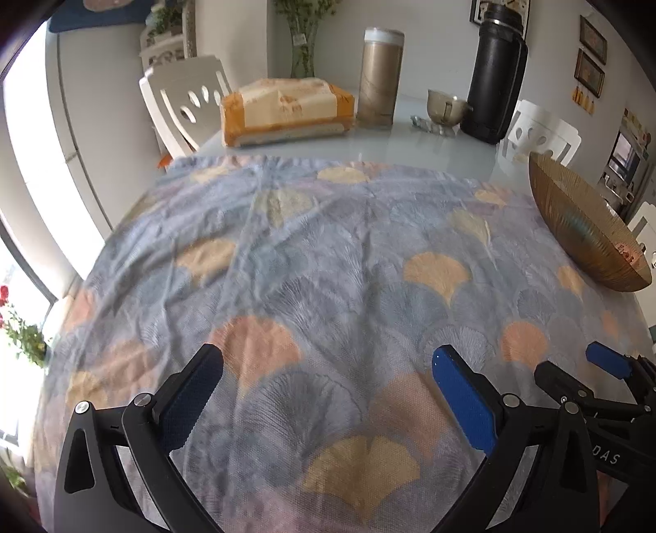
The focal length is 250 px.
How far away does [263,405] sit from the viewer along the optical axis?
0.372 feet

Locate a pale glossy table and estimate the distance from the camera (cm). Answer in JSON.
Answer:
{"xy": [431, 144], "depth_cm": 37.4}

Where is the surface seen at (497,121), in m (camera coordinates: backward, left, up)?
(-0.403, -0.403, 0.357)

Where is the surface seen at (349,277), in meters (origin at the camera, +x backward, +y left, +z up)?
(-0.170, -0.016, -0.002)

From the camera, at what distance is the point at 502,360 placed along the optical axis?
132 mm

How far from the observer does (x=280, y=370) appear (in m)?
0.127

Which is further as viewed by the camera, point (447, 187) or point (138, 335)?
point (447, 187)

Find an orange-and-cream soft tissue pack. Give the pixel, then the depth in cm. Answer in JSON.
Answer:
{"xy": [285, 111], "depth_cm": 29.7}

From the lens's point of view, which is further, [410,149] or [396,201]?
[410,149]

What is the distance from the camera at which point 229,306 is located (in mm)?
151

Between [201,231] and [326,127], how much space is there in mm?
254

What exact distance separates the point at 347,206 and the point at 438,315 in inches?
4.87

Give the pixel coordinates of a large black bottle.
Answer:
(496, 78)

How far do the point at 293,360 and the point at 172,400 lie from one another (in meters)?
0.075

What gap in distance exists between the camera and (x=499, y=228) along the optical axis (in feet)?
0.737

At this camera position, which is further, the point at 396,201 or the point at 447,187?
the point at 447,187

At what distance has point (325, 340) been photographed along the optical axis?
0.140m

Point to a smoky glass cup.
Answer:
(445,108)

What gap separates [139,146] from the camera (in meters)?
0.681

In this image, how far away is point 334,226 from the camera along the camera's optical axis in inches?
7.97

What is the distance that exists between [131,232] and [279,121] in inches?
9.48
